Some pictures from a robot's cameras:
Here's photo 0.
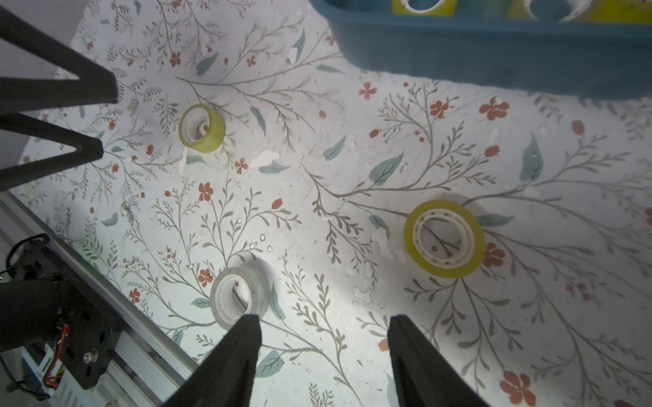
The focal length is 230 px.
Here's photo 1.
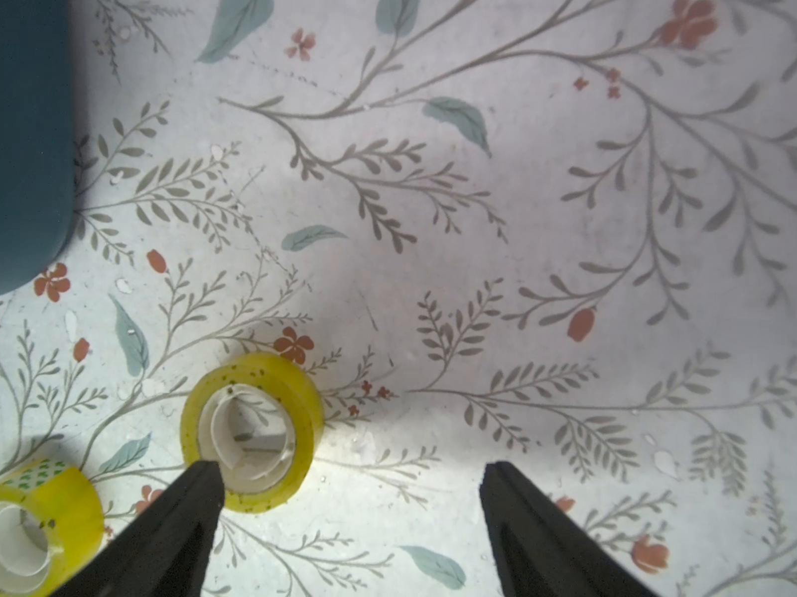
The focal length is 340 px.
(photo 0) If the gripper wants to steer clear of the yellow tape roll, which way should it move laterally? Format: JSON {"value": "left"}
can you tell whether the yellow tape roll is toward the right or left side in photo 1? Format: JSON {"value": "left"}
